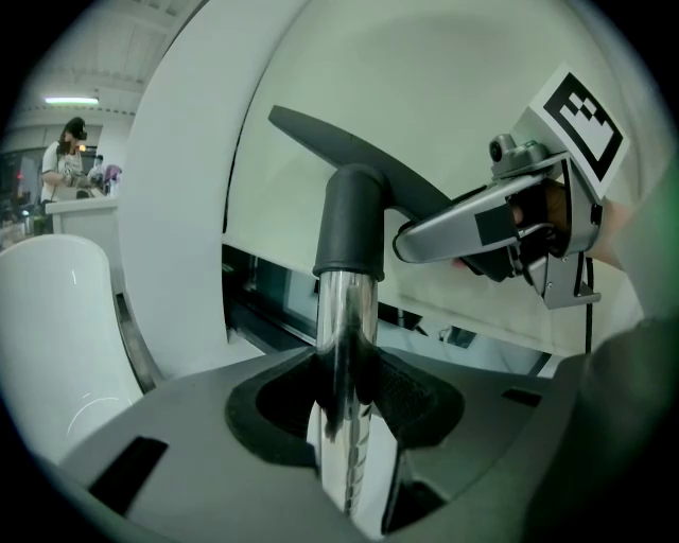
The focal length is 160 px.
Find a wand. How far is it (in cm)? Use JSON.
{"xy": [346, 351], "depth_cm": 7.9}
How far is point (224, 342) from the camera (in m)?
0.36
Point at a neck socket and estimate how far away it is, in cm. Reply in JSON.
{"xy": [357, 219], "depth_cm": 8.7}
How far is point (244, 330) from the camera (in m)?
0.42
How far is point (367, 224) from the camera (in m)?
0.09
